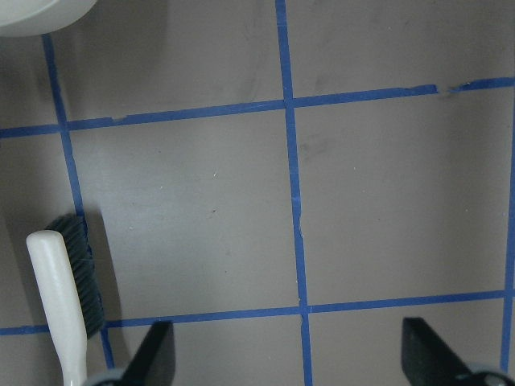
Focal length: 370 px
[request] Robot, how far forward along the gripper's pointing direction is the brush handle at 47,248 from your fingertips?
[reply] About 209 millimetres, forward only.
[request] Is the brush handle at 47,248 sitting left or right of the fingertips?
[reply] I'd say left.
